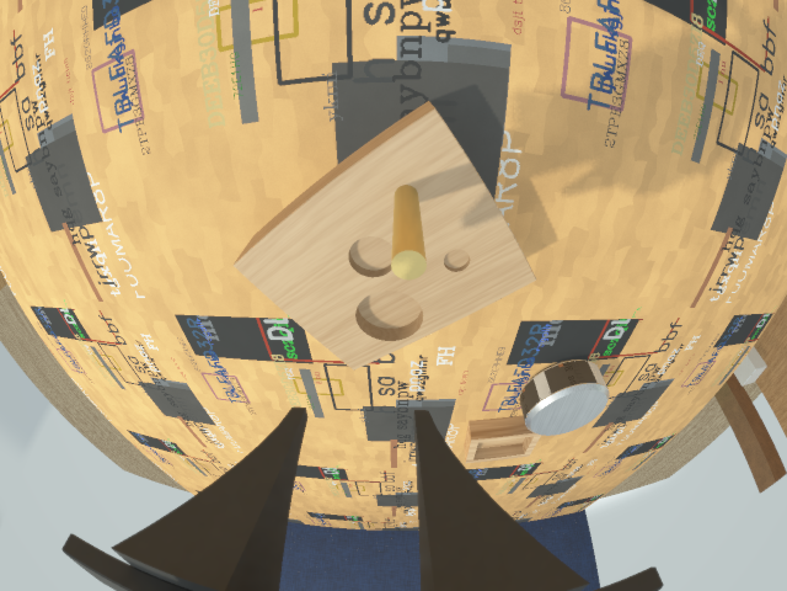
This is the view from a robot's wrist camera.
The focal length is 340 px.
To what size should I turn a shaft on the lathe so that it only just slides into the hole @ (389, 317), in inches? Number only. 1.5
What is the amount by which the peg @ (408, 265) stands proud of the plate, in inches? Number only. 2.3
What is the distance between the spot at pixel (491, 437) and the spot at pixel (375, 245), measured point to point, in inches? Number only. 9.6
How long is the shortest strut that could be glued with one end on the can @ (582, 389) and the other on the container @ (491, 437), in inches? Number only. 0.3
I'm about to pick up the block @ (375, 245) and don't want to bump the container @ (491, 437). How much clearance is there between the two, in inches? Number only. 6.5
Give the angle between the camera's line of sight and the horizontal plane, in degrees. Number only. 52
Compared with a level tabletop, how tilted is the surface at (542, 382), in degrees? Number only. 90
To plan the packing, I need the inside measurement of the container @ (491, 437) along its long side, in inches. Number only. 2.4
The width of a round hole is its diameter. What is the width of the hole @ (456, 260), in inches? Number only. 0.5
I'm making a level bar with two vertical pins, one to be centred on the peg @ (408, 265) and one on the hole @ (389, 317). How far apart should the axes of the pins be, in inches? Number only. 2.9
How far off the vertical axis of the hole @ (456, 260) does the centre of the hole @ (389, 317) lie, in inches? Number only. 2.1
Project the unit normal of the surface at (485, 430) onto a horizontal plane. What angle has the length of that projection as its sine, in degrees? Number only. 90
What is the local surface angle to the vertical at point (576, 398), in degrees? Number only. 89
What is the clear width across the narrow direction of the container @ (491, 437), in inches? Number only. 1.8
